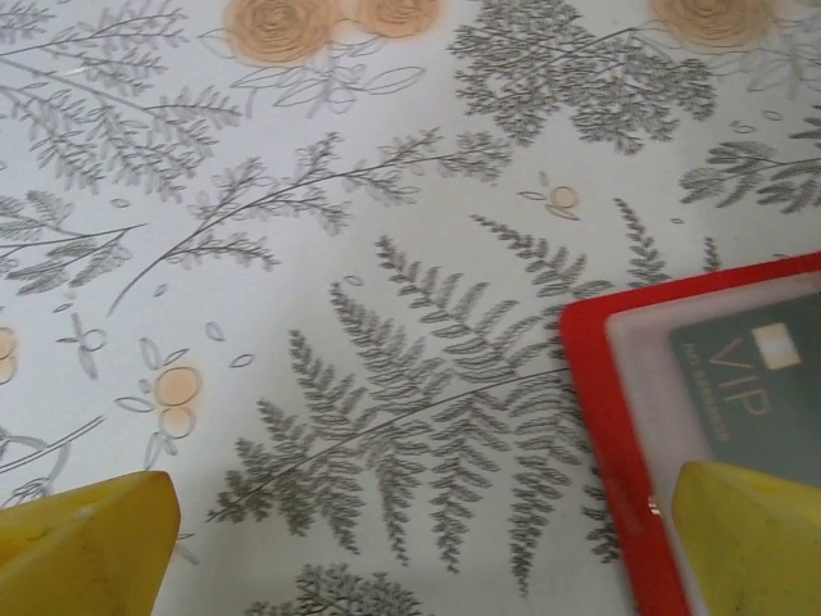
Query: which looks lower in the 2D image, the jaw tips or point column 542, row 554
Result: point column 542, row 554
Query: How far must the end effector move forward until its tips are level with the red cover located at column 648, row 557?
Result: approximately 0.5 in
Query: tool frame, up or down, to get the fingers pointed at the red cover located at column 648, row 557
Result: down
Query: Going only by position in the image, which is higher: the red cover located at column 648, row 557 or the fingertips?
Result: the fingertips
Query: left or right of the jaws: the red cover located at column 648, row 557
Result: right
